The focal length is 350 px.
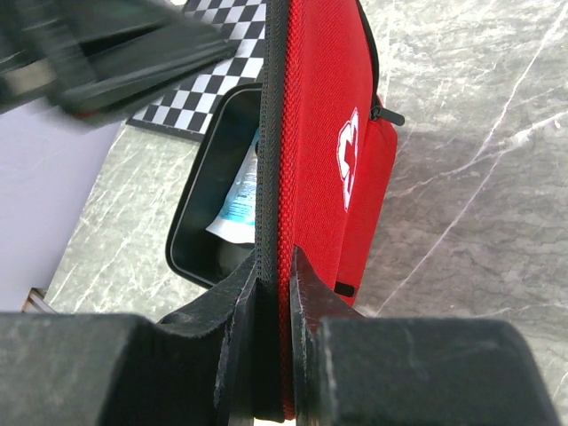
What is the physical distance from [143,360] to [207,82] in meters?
0.624

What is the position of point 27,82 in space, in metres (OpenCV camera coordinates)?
(-0.116, -0.057, 0.152)

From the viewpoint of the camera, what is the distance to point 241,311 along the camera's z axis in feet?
0.267

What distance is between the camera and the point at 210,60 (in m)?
0.179

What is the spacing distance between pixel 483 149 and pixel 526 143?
0.125ft

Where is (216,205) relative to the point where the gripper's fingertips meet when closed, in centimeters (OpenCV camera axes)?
(-9.8, -2.7, 32.9)

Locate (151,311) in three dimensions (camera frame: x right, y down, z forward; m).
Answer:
(-0.215, 0.152, 0.531)

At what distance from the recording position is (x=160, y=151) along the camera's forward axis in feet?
2.113

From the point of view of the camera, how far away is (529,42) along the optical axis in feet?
1.205

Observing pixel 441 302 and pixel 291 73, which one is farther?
pixel 441 302

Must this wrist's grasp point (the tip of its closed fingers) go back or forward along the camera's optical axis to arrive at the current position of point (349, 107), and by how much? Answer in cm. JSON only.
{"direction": "forward", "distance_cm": 2.8}

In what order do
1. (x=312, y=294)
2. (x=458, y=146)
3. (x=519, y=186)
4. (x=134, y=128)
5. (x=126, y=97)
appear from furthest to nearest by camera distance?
(x=134, y=128) > (x=458, y=146) > (x=519, y=186) > (x=126, y=97) > (x=312, y=294)

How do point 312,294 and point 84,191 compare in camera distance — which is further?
point 84,191

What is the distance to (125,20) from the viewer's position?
15.7cm

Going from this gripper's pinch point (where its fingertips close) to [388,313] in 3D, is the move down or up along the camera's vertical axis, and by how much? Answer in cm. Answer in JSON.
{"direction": "down", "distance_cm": 8.6}

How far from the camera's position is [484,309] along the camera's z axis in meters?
0.316

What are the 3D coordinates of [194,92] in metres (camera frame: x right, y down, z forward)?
(-0.169, -0.208, 0.608)

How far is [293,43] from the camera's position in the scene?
119mm

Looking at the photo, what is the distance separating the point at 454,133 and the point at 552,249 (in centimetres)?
14.9

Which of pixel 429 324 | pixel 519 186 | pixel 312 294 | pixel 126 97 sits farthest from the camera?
pixel 519 186

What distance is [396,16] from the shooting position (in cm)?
46.6

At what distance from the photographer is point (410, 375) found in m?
0.030

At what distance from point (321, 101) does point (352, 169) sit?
0.054m

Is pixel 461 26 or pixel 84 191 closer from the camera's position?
pixel 461 26

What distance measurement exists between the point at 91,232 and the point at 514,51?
73.5 cm

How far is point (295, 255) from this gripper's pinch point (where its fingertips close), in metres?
0.024

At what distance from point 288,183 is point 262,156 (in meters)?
0.013
